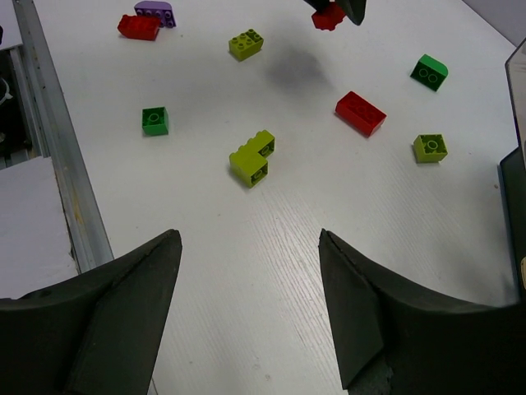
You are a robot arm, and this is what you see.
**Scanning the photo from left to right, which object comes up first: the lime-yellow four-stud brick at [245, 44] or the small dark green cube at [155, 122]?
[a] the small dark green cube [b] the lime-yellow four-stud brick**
a

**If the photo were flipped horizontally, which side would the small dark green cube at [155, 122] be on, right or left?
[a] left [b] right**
b

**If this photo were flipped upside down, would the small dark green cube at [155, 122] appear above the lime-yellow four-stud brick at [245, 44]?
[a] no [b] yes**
b

